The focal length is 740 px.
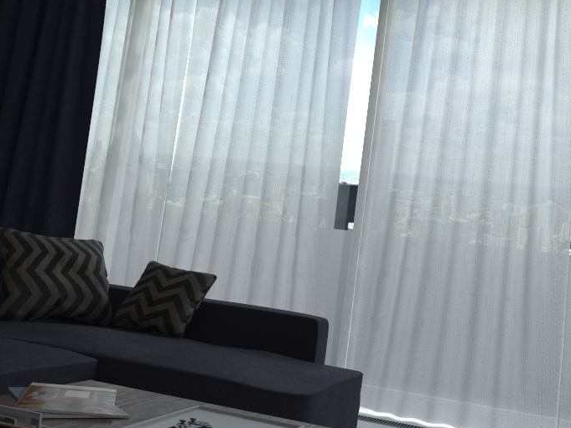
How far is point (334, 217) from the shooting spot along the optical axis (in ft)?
14.0

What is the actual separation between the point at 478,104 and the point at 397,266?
1.00 metres

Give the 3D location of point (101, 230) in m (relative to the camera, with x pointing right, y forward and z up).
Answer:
(-1.16, 4.79, -0.10)

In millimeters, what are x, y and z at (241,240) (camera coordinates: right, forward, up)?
(-258, 4459, -158)

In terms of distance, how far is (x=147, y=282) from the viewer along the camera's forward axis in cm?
379

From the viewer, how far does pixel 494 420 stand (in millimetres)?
3778

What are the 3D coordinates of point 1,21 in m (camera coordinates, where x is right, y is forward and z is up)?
(-1.96, 5.15, 1.33)

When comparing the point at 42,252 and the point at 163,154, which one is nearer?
the point at 42,252

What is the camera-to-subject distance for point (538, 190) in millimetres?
3824

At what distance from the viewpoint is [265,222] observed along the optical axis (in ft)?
14.4

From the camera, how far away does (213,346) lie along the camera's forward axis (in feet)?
11.4

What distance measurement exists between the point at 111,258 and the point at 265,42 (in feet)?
5.45

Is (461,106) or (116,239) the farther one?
(116,239)

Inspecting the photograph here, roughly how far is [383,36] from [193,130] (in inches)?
52.1

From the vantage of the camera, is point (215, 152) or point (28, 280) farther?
point (215, 152)

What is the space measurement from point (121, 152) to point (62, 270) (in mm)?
1290

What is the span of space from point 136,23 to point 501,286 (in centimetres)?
286

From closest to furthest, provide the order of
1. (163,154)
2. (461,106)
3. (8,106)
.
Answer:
(461,106), (163,154), (8,106)

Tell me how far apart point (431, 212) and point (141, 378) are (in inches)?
72.2

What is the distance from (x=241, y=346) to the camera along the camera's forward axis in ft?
12.1

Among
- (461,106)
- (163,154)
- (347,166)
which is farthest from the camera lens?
(163,154)

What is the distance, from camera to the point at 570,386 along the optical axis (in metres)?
3.69

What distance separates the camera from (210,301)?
150 inches
